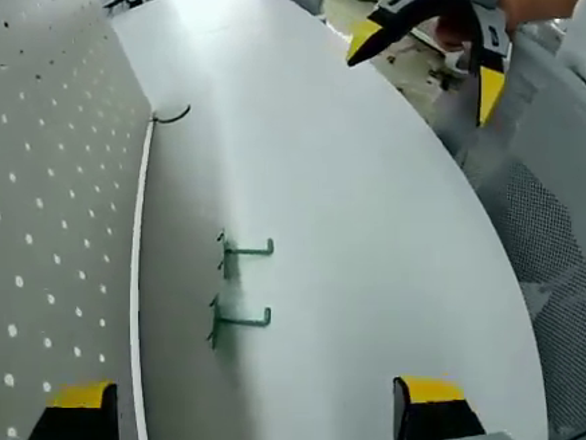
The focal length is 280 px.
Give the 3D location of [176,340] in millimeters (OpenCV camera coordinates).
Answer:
(-90, 94, 195)

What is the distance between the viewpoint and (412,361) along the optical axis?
0.596 ft

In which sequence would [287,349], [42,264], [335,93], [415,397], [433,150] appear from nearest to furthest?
[415,397] → [42,264] → [287,349] → [433,150] → [335,93]

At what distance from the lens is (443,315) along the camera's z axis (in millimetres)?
199

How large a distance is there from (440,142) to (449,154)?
0.020 m

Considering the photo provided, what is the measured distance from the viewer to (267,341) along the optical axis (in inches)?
7.68

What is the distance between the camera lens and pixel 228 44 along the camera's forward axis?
493 millimetres

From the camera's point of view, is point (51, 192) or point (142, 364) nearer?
point (51, 192)

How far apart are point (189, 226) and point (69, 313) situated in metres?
0.143

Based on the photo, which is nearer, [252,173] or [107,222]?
[107,222]

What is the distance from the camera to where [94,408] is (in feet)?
0.199

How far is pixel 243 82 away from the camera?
392 mm

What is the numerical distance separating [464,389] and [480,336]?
47 millimetres

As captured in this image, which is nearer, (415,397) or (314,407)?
(415,397)

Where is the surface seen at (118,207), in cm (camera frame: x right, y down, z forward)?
(-15.5, -1.5, 22.1)

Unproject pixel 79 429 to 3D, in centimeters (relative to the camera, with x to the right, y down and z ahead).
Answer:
(-6.1, 6.1, 4.8)

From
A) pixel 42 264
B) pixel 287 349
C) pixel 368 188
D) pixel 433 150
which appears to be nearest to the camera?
pixel 42 264

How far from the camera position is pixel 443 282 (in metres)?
0.215

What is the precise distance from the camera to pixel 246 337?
0.646 ft

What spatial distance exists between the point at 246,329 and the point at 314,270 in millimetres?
71

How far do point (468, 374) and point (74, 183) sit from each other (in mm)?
334

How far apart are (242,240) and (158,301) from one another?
0.089 metres

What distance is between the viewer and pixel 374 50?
0.203m
